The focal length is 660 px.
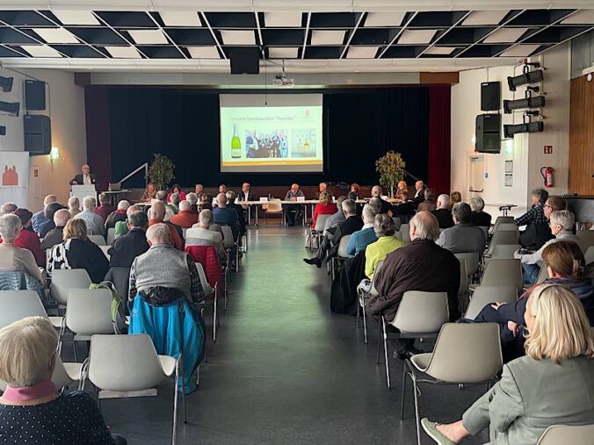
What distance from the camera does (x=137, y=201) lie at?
19.0 metres

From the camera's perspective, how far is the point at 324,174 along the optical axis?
67.0 feet

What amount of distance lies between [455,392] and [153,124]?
653 inches

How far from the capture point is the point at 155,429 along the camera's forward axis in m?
4.20

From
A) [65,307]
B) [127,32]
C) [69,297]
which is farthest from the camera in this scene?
[127,32]

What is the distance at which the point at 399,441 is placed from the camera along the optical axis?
3975mm

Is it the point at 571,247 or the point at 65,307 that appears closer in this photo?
the point at 571,247

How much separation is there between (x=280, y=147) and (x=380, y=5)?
10.2 metres

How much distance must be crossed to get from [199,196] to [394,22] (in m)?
4.89

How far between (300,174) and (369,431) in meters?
16.5

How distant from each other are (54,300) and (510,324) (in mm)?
3977

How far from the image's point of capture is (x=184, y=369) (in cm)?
462

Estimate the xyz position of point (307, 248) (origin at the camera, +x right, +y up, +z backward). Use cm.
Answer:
(20, -52, -1298)

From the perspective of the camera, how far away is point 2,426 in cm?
221

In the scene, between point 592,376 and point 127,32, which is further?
point 127,32

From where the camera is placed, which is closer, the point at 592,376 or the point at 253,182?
the point at 592,376

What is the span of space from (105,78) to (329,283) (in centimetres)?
1162

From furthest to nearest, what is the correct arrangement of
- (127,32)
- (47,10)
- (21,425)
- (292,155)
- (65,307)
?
(292,155)
(127,32)
(47,10)
(65,307)
(21,425)

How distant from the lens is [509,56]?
1416cm

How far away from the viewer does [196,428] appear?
4.21 meters

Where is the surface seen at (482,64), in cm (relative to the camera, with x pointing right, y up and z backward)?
(413, 351, -1469)

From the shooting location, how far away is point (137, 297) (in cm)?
452

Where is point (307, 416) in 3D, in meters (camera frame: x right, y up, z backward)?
(0.07, -1.30, -4.41)
